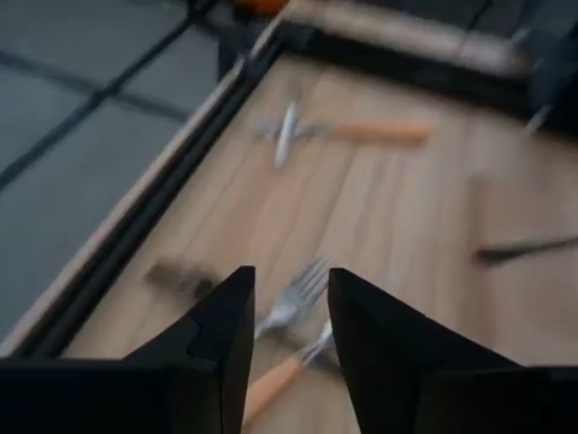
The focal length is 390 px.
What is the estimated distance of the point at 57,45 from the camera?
2.034m

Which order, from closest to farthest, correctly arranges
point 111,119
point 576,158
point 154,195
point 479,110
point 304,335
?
point 304,335
point 154,195
point 576,158
point 479,110
point 111,119

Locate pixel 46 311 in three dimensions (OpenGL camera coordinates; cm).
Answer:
(-16.2, -6.3, -24.8)

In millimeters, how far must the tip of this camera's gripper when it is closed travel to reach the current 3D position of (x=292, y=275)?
196

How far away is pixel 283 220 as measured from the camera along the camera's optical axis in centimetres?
33.8

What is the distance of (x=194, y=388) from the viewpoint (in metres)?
0.043

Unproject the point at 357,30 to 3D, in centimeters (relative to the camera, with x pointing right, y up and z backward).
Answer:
(9.5, 26.2, -55.7)

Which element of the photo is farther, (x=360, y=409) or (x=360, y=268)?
(x=360, y=268)

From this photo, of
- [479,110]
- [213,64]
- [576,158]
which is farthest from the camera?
[213,64]

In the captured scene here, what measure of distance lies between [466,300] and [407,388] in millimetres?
274

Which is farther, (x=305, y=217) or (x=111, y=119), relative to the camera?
(x=111, y=119)

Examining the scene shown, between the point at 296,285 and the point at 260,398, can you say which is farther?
the point at 296,285

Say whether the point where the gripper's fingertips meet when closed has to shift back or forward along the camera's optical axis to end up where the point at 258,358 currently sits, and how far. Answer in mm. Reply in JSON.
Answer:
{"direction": "forward", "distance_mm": 151}

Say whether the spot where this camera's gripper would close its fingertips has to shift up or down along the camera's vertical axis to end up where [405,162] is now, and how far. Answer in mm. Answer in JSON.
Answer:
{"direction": "up", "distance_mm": 75}

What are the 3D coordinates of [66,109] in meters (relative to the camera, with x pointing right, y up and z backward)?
(-1.015, 0.493, -1.711)

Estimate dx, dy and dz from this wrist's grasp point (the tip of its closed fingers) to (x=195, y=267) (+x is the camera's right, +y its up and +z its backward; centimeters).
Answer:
(-7.5, -1.8, -18.5)

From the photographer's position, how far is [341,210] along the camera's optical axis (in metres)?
0.353

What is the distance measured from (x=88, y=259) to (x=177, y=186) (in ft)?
0.331

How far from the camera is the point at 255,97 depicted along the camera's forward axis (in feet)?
1.455

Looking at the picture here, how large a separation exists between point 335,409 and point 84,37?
8.100ft

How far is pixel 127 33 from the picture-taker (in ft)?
7.139

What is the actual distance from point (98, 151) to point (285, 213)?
1471 mm

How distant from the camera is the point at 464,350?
0.208 feet

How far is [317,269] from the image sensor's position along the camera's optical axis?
12.24 inches

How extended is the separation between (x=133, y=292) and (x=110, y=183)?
51.97 inches

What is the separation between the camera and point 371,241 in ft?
1.096

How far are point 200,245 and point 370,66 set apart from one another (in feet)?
1.062
